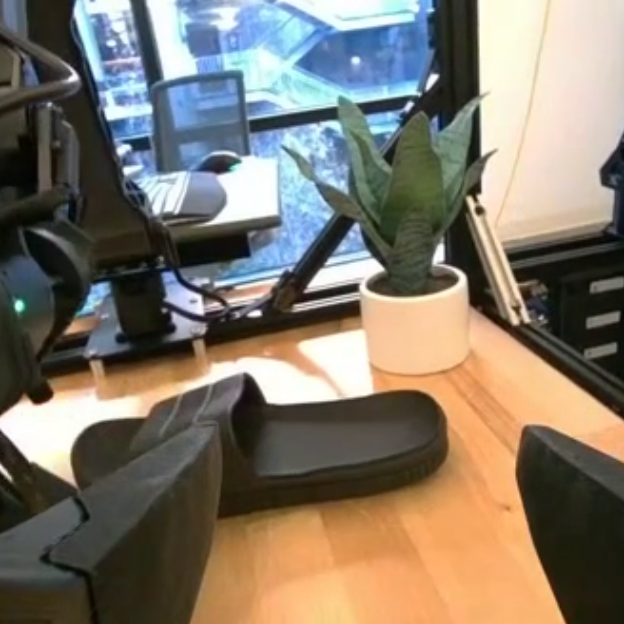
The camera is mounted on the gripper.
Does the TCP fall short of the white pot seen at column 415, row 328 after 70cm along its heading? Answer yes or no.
No
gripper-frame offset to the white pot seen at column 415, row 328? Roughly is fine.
Right by 0.07m, down by 0.11m, forward by 0.41m
